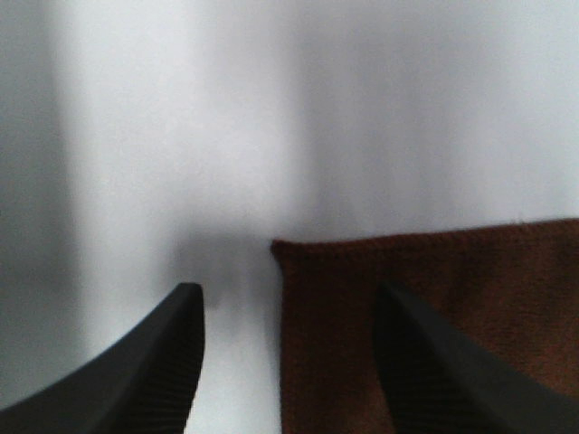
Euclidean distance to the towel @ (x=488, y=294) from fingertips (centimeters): 6.1
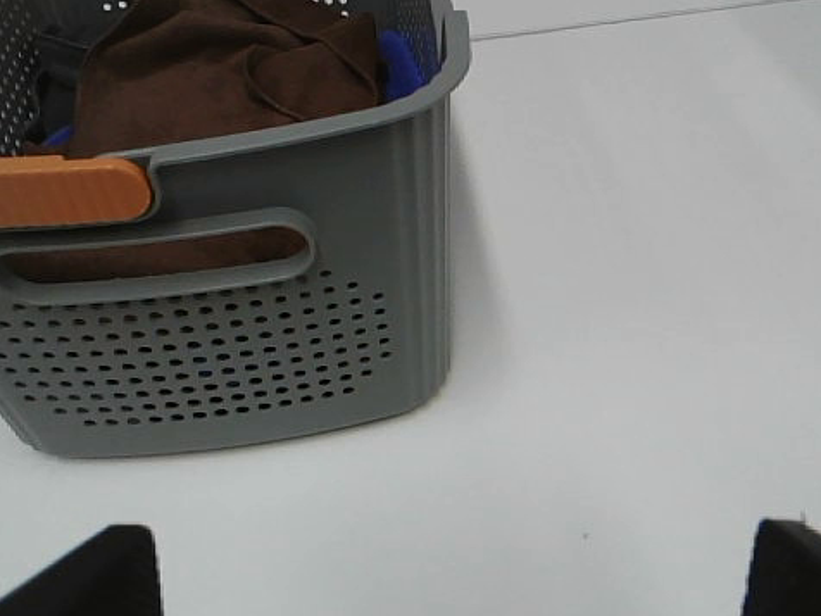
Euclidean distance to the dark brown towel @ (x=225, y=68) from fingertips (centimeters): 44.8
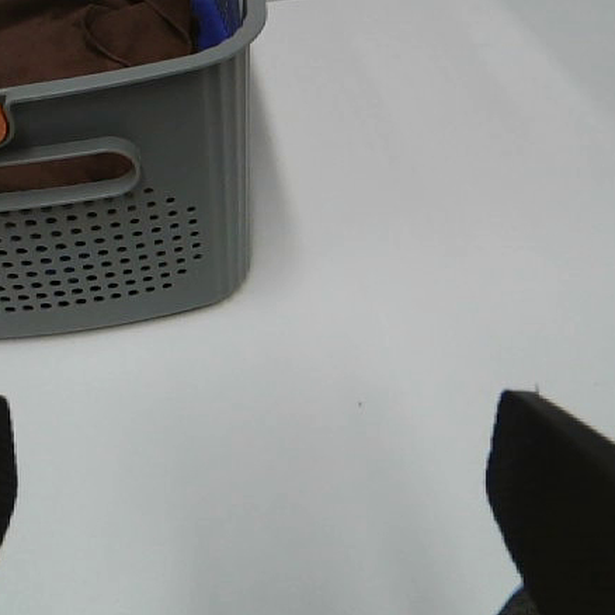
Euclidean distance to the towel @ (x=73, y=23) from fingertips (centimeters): 44.6
